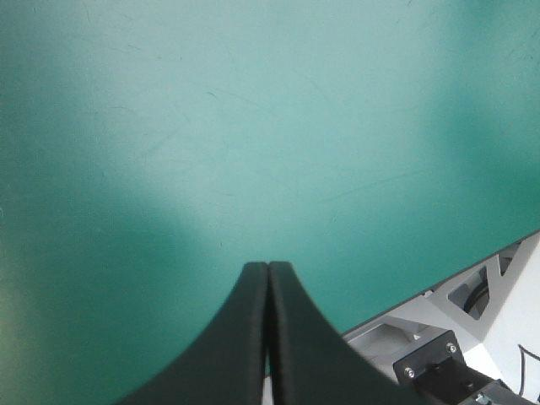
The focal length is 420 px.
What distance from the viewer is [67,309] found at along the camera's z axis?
0.261m

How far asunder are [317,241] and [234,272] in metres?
0.065

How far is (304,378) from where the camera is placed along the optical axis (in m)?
0.065

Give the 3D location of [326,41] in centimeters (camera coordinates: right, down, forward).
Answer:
(4.5, -10.6, 31.7)

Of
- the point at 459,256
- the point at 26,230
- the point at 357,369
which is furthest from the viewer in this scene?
the point at 459,256

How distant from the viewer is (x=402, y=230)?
326 mm

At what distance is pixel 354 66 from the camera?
323mm

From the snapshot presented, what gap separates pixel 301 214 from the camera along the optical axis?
30.5cm

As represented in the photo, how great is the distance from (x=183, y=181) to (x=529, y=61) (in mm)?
318

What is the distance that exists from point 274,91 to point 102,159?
5.01 inches

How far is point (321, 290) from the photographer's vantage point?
1.003ft

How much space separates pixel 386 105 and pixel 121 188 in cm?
20.7

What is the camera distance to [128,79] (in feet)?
0.909

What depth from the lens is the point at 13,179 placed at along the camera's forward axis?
0.256 metres

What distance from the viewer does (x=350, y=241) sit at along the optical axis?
314 millimetres

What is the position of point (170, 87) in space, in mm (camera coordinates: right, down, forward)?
(-65, -64, 284)

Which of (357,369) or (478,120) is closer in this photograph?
(357,369)

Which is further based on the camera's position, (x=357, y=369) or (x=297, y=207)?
(x=297, y=207)

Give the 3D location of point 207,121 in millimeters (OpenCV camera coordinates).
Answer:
(-41, -42, 290)

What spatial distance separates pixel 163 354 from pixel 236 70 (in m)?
0.199

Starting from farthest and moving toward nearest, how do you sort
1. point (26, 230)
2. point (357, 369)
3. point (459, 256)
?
point (459, 256), point (26, 230), point (357, 369)

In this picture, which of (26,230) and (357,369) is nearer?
(357,369)

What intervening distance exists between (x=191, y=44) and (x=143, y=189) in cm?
10.5
